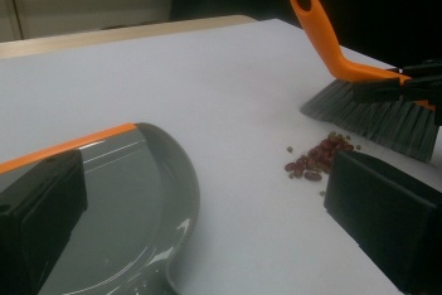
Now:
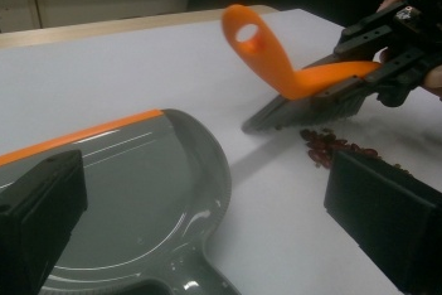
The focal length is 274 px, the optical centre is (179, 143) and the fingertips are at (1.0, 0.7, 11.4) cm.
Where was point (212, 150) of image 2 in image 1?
[184, 164]
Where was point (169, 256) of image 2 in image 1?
[133, 281]
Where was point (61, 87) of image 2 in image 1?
[35, 102]
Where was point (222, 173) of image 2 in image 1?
[192, 189]
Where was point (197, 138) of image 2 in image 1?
[170, 151]
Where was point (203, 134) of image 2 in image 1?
[175, 148]
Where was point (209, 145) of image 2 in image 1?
[181, 159]
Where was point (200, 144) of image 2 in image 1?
[174, 157]
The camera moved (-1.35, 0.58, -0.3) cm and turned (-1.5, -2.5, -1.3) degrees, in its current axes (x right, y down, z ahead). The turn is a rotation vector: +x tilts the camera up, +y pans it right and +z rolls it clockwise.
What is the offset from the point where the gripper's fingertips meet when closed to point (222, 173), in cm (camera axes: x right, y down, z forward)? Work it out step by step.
In image 1: (192, 189)
Lens distortion: small
With the camera's turn undone = (192, 189) rotated by (1.5, 2.5, 1.3) degrees = (203, 182)
Shift in x = 203 − 222 = -19 px
Pixels from centre = 203 − 179 = 24 px
Depth = (focal length × move right − pixels from centre × move ahead) ÷ shift = (274 × (-1.35) − 24 × (-0.3)) ÷ (-19) = (-369.9 − (-7.2)) ÷ (-19) = -362.7 ÷ (-19) = 19.1 cm
Right of the camera = (x − centre x) × depth ÷ focal length = (222 − 179) × 19.1 ÷ 274 = 3.0 cm
Down from the camera = (y − centre y) × depth ÷ focal length = (173 − 143) × 19.1 ÷ 274 = 2.1 cm
From the fingertips = (right, down, depth) − fingertips = (3.0, 2.1, 19.1) − (1.0, 0.7, 11.4) = (2.0, 1.4, 7.7) cm
Between the fingers? no
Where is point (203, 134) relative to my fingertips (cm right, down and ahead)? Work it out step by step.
In image 1: (175, 148)
Lens distortion: small
With the camera's turn undone = (175, 148) rotated by (1.5, 2.5, 1.3) degrees = (187, 141)
Shift in x = 187 − 203 = -16 px
Pixels from centre = 187 − 179 = 8 px
Depth = (focal length × move right − pixels from centre × move ahead) ÷ shift = (274 × (-1.35) − 8 × (-0.3)) ÷ (-16) = (-369.9 − (-2.4)) ÷ (-16) = -367.5 ÷ (-16) = 23.0 cm
Right of the camera = (x − centre x) × depth ÷ focal length = (203 − 179) × 23.0 ÷ 274 = 2.0 cm
Down from the camera = (y − centre y) × depth ÷ focal length = (134 − 143) × 23.0 ÷ 274 = -0.8 cm
From the fingertips = (right, down, depth) − fingertips = (2.0, -0.8, 23.0) − (1.0, 0.7, 11.4) = (1.0, -1.5, 11.6) cm
Between the fingers? no
